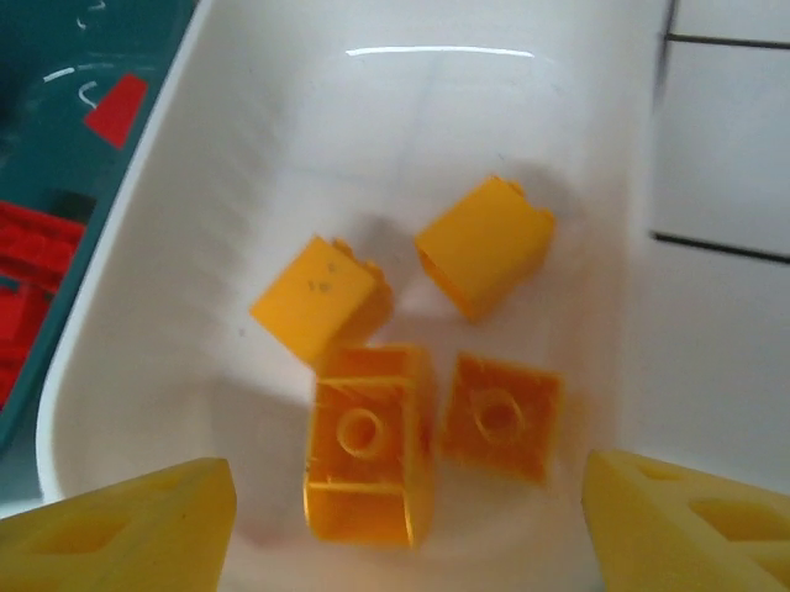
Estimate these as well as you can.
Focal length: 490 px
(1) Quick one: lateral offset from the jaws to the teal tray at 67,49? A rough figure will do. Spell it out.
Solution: one hundred eighty-one millimetres to the left
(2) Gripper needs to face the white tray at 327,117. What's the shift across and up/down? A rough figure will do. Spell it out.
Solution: thirty-five millimetres to the left, forty-seven millimetres up
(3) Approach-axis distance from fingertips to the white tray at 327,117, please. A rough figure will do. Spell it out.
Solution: one hundred eighty millimetres
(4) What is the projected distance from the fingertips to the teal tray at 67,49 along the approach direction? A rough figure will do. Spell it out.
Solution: two hundred twenty-seven millimetres
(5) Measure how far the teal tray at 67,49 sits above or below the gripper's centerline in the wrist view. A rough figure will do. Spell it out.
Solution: seventy-eight millimetres up
